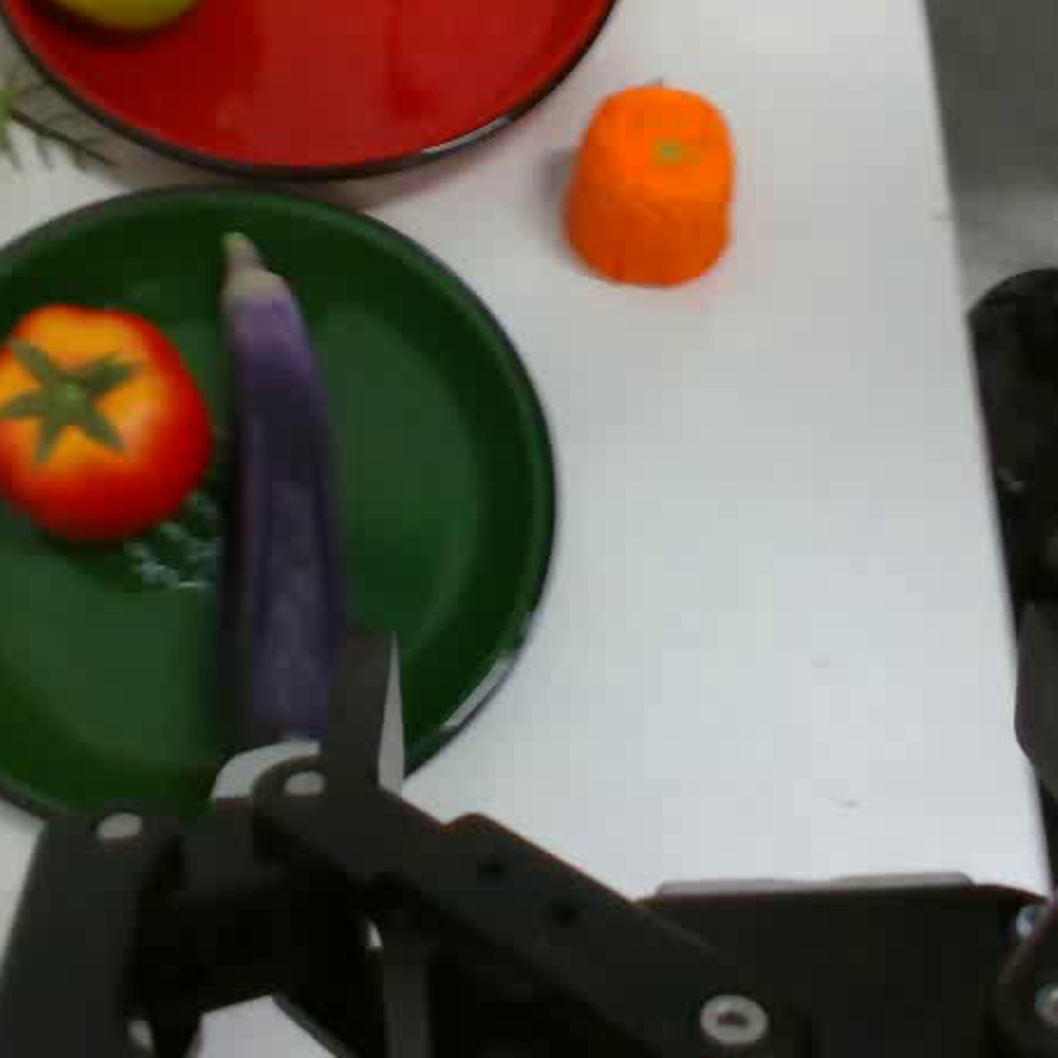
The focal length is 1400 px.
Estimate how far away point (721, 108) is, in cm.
54.8
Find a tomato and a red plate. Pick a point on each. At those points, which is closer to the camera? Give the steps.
Tomato: pixel (87, 429), depth ≈ 41.8 cm
Red plate: pixel (333, 59), depth ≈ 54.5 cm
Compare the depths: 41.8 < 54.5
Closer to the camera: tomato
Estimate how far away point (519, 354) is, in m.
0.471
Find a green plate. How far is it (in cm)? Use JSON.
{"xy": [49, 661], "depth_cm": 44.5}
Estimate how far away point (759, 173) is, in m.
0.536
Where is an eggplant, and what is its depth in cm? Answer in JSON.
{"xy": [282, 582], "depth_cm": 41.6}
